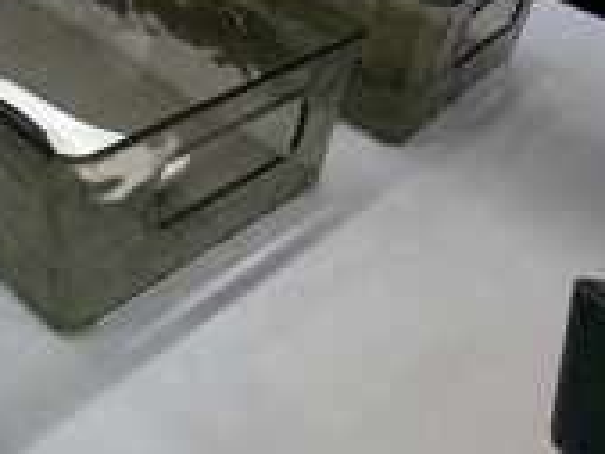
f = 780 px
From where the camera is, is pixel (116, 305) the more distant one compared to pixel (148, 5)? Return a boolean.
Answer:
false
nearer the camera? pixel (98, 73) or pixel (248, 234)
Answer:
pixel (248, 234)
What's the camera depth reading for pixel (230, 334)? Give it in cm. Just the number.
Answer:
28.1
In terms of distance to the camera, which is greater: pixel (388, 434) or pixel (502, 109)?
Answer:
pixel (502, 109)
